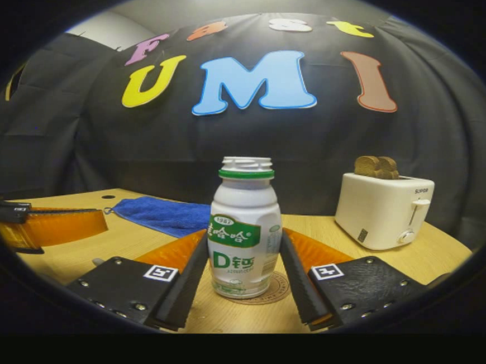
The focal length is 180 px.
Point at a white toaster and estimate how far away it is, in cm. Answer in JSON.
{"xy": [367, 220], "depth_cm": 24.5}
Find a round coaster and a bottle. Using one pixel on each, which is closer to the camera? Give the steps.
Round coaster: at (277, 292), depth ≈ 15.5 cm
Bottle: at (245, 215), depth ≈ 11.5 cm
Compare the depths: 11.5 < 15.5
Closer to the camera: bottle
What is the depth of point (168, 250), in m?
0.107
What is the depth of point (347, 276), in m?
0.062
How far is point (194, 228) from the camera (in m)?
0.359
